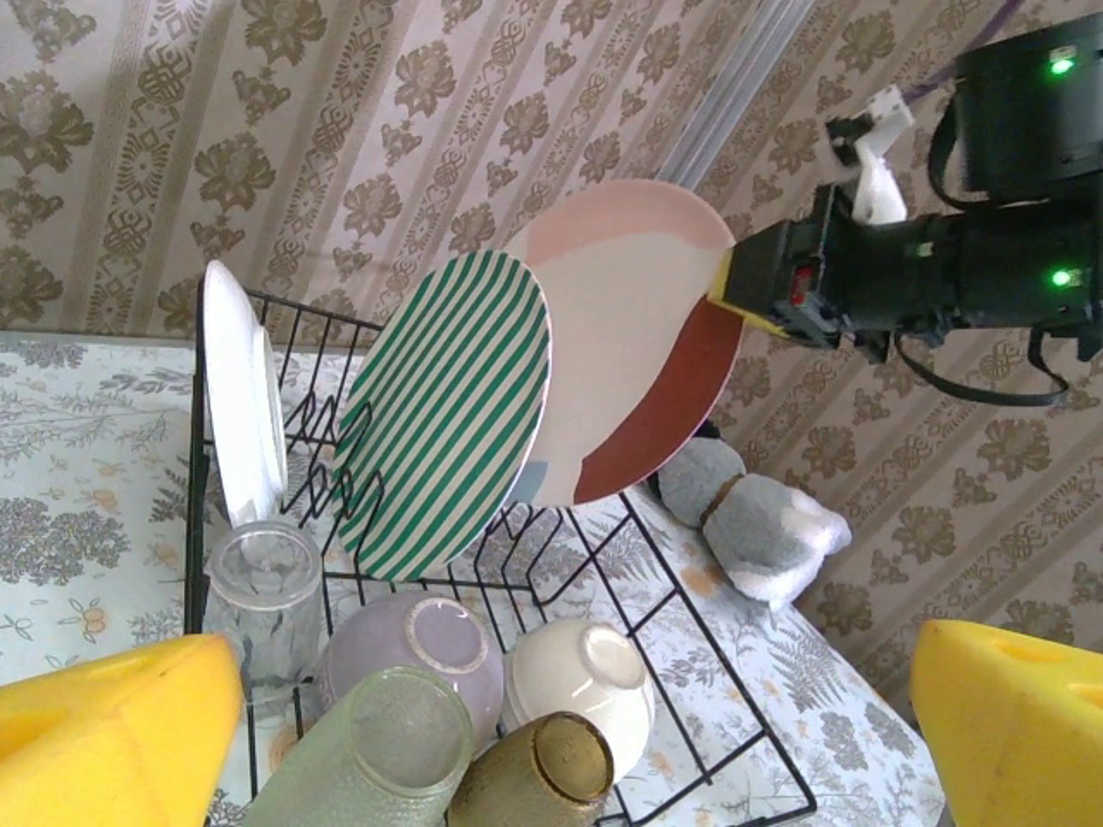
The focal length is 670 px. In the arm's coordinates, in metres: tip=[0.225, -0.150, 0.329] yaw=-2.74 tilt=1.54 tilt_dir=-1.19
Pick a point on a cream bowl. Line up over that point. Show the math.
Cream bowl: pixel (583, 681)
Where the gripper would land: below the image
Offset right in the image: about 0.140 m
Offset up in the image: about 0.227 m
Image right, in the arm's axes = (cos(yaw), sin(yaw)) = (cos(-2.74), sin(-2.74)) = (-0.920, -0.391)
Image up, in the arm's axes = (-sin(yaw), cos(yaw)) = (0.391, -0.920)
Move = offset right * image right + offset up * image up = 0.140 * (-0.920, -0.391) + 0.227 * (0.391, -0.920) = (-0.040, -0.264) m
Target = tip + move = (0.225, -0.150) + (-0.040, -0.264) = (0.185, -0.414) m
Length of the move = sqrt((-0.040)^2 + (-0.264)^2) = 0.267 m
Lined up to begin with (within 0.02 m)? 0.267 >= 0.02, so no
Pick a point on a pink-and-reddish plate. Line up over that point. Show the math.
Pink-and-reddish plate: pixel (629, 345)
Where the gripper would land: below the image
Offset right in the image: about 0.091 m
Offset up in the image: about 0.370 m
Image right, in the arm's axes = (cos(yaw), sin(yaw)) = (cos(-2.74), sin(-2.74)) = (-0.920, -0.391)
Image up, in the arm's axes = (-sin(yaw), cos(yaw)) = (0.391, -0.920)
Move = offset right * image right + offset up * image up = 0.091 * (-0.920, -0.391) + 0.370 * (0.391, -0.920) = (0.061, -0.376) m
Target = tip + move = (0.225, -0.150) + (0.061, -0.376) = (0.286, -0.526) m
Length of the move = sqrt(0.061^2 + (-0.376)^2) = 0.381 m
Lined up to begin with (within 0.02 m)? 0.381 >= 0.02, so no
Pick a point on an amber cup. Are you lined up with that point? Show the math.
Amber cup: pixel (543, 776)
Where the gripper would land: below the image
Offset right in the image: about 0.105 m
Offset up in the image: about 0.142 m
Image right, in the arm's axes = (cos(yaw), sin(yaw)) = (cos(-2.74), sin(-2.74)) = (-0.920, -0.391)
Image up, in the arm's axes = (-sin(yaw), cos(yaw)) = (0.391, -0.920)
Move = offset right * image right + offset up * image up = 0.105 * (-0.920, -0.391) + 0.142 * (0.391, -0.920) = (-0.041, -0.172) m
Target = tip + move = (0.225, -0.150) + (-0.041, -0.172) = (0.184, -0.322) m
Length of the move = sqrt((-0.041)^2 + (-0.172)^2) = 0.177 m
Lined up (within 0.02 m)? 0.177 >= 0.02, so no
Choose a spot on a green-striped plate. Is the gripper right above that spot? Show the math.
Green-striped plate: pixel (448, 414)
Where the gripper would land: below the image
Offset right in the image: about 0.000 m
Offset up in the image: about 0.347 m
Image right, in the arm's axes = (cos(yaw), sin(yaw)) = (cos(-2.74), sin(-2.74)) = (-0.920, -0.391)
Image up, in the arm's axes = (-sin(yaw), cos(yaw)) = (0.391, -0.920)
Move = offset right * image right + offset up * image up = 0.000 * (-0.920, -0.391) + 0.347 * (0.391, -0.920) = (0.136, -0.319) m
Target = tip + move = (0.225, -0.150) + (0.136, -0.319) = (0.361, -0.469) m
Length of the move = sqrt(0.136^2 + (-0.319)^2) = 0.347 m
Lined up (within 0.02 m)? 0.347 >= 0.02, so no
